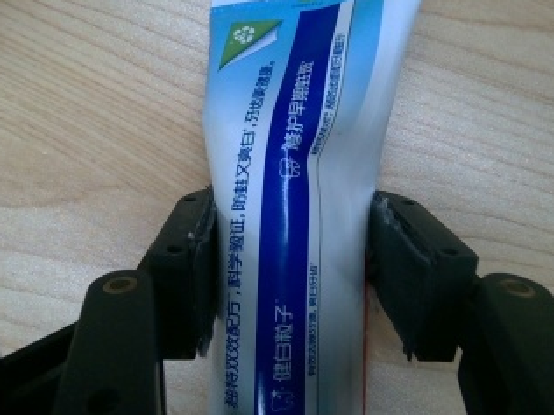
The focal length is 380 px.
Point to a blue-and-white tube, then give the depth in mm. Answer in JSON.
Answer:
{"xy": [297, 174], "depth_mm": 87}

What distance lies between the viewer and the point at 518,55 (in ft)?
0.372

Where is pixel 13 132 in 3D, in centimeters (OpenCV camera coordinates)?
(-7.9, -2.3, 11.1)

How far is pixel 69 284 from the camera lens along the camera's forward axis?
4.34 inches

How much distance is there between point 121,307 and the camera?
0.061 metres

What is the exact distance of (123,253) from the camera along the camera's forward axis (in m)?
0.111

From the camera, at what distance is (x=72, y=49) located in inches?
4.38

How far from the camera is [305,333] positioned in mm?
83

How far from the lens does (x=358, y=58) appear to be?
0.305 ft

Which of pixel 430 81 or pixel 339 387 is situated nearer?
pixel 339 387

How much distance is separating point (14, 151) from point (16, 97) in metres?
0.016

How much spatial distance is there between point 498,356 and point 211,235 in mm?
53

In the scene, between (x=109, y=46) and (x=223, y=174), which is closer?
(x=223, y=174)

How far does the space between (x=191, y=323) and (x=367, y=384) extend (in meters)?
0.064

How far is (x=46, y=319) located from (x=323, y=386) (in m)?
0.083

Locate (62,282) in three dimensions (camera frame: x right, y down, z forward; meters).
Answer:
(-0.064, 0.022, 0.110)

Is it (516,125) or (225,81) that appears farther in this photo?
(516,125)

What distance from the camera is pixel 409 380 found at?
0.111 meters
